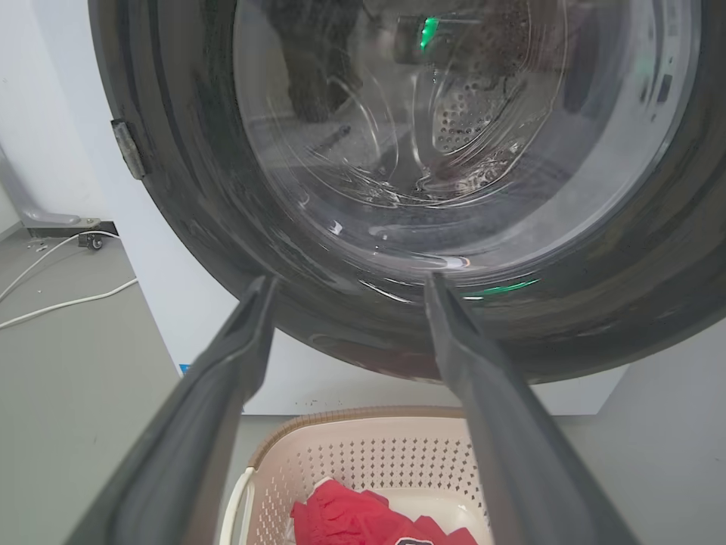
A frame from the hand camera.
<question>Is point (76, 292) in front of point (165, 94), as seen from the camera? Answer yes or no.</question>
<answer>no</answer>
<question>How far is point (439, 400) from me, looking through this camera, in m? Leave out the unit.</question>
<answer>0.524</answer>
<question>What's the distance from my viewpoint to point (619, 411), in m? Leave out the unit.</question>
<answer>0.601</answer>
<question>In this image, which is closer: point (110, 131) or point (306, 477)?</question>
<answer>point (110, 131)</answer>
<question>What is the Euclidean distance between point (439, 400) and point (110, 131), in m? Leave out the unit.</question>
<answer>0.493</answer>
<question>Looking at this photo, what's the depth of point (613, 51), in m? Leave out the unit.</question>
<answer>0.289</answer>
